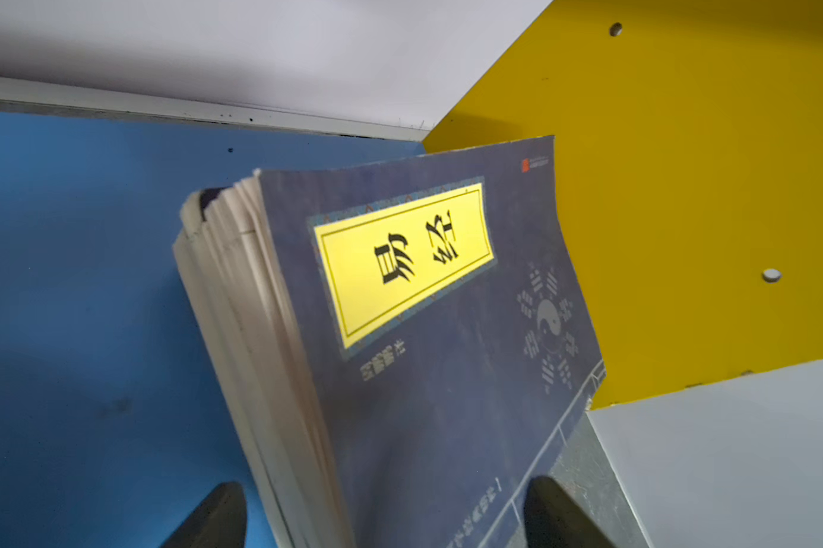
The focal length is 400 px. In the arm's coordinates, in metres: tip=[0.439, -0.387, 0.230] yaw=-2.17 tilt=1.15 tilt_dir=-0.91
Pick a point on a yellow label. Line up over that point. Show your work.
Yellow label: at (396, 253)
Going straight down, the gripper lands at: (364, 509)
Error right in the picture ≈ 0.002 m
Error up in the picture ≈ 0.063 m
Picture right, in the arm's axes = (cos(yaw), sin(yaw)) = (cos(-2.17), sin(-2.17)) = (-0.564, -0.826)
Picture up, in the arm's axes = (-sin(yaw), cos(yaw)) = (0.826, -0.564)
Move = error right × picture right + error up × picture up = 0.002 × (-0.564, -0.826) + 0.063 × (0.826, -0.564) = (0.051, -0.037) m
Goal = tip + move = (0.439, -0.387) + (0.051, -0.037) = (0.490, -0.424) m
Length of the move = √(0.051² + (-0.037)²) = 0.063 m
Lined up before moving (within 0.02 m)? 0.063 ≥ 0.02, so no
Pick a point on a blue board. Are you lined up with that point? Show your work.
Blue board: at (20, 436)
Going straight down, the gripper lands at: (364, 509)
Error right in the picture ≈ -0.075 m
Error up in the picture ≈ 0.018 m
Picture right, in the arm's axes = (cos(yaw), sin(yaw)) = (cos(-2.17), sin(-2.17)) = (-0.564, -0.826)
Picture up, in the arm's axes = (-sin(yaw), cos(yaw)) = (0.826, -0.564)
Move = error right × picture right + error up × picture up = -0.075 × (-0.564, -0.826) + 0.018 × (0.826, -0.564) = (0.057, 0.052) m
Goal = tip + move = (0.439, -0.387) + (0.057, 0.052) = (0.496, -0.335) m
Length of the move = √(0.057² + 0.052²) = 0.077 m
Lined up (within 0.02 m)? 0.077 ≥ 0.02, so no
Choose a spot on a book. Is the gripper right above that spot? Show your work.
Book: at (384, 290)
Going straight down, the gripper lands at: (364, 509)
Error right in the picture ≈ -0.002 m
Error up in the picture ≈ 0.051 m
Picture right, in the arm's axes = (cos(yaw), sin(yaw)) = (cos(-2.17), sin(-2.17)) = (-0.564, -0.826)
Picture up, in the arm's axes = (-sin(yaw), cos(yaw)) = (0.826, -0.564)
Move = error right × picture right + error up × picture up = -0.002 × (-0.564, -0.826) + 0.051 × (0.826, -0.564) = (0.043, -0.027) m
Goal = tip + move = (0.439, -0.387) + (0.043, -0.027) = (0.482, -0.414) m
Length of the move = √(0.043² + (-0.027)²) = 0.051 m
Lined up (within 0.02 m)? 0.051 ≥ 0.02, so no
